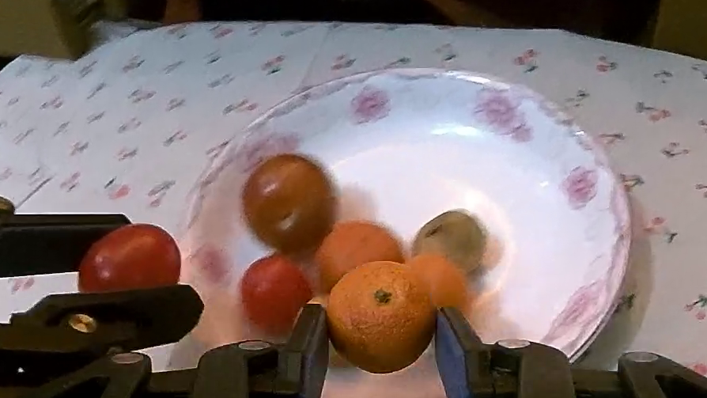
Horizontally in the image, the small orange located at (379, 307) is, relative to the tomato located at (137, 254), to the right.
The white flowered plate located at (410, 146) is the target; the vertical direction the small orange located at (379, 307) needs to travel in the image is up.
The side of the image the white flowered plate located at (410, 146) must move toward to reach the tomato located at (137, 254) is the left.
toward the white flowered plate located at (410, 146), the camera-relative depth direction for the tomato located at (137, 254): farther
Pushing the white flowered plate located at (410, 146) to the small orange located at (379, 307) moves it, in depth from the camera, closer
The vertical direction in the picture that takes the tomato located at (137, 254) to the white flowered plate located at (410, 146) is up.
